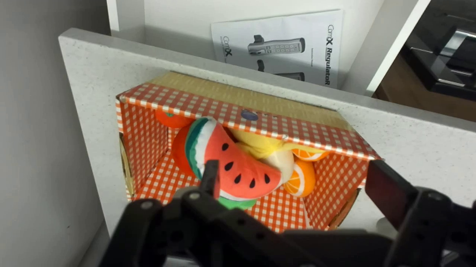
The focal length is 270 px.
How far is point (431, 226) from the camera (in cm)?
8.9
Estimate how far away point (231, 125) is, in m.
0.257
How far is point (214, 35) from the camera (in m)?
0.464
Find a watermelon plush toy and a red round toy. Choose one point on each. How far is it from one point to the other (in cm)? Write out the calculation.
Watermelon plush toy: pixel (250, 179), depth ≈ 27.9 cm
Red round toy: pixel (177, 152), depth ≈ 32.2 cm
Difference in the image plane ≈ 8.8 cm
Depth difference = 32.2 − 27.9 = 4.3 cm
Total distance = √(difference in the image plane² + depth difference²) = √(8.8² + 4.3²) = 9.8 cm
